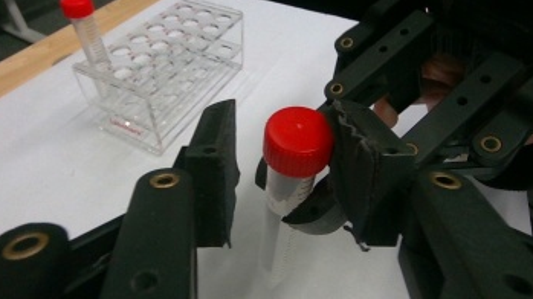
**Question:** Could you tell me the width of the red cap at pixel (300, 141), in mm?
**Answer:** I'd estimate 20 millimetres.

